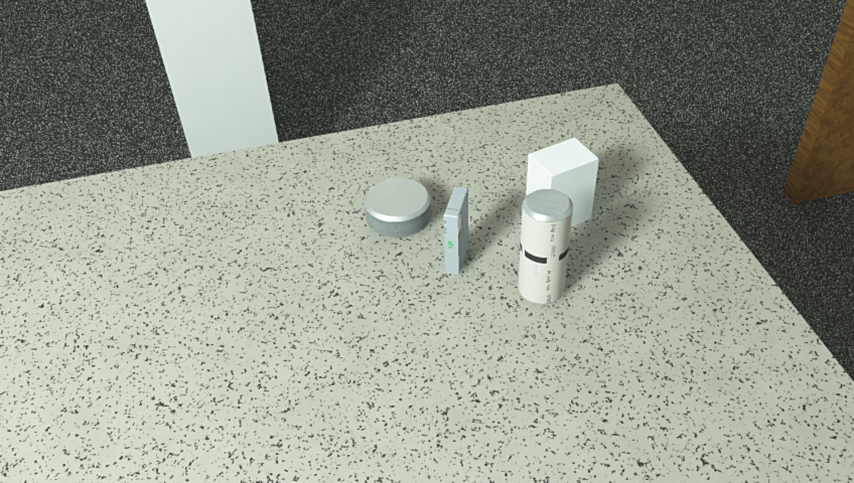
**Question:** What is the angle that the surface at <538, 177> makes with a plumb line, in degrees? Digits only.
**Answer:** 0

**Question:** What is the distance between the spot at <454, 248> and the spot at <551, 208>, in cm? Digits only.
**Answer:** 14

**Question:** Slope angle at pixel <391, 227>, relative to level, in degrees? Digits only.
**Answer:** 90

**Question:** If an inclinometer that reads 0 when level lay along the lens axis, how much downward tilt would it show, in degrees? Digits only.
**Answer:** 43

